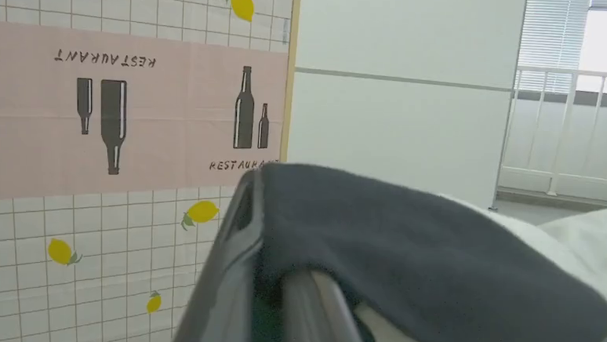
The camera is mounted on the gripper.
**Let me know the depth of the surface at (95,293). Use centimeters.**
73.8 cm

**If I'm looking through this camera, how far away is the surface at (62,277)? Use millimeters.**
695 mm

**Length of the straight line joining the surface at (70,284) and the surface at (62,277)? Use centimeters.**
2.1 cm

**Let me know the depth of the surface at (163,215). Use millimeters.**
785 mm

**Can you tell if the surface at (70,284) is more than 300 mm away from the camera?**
yes

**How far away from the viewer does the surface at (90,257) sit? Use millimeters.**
717 mm

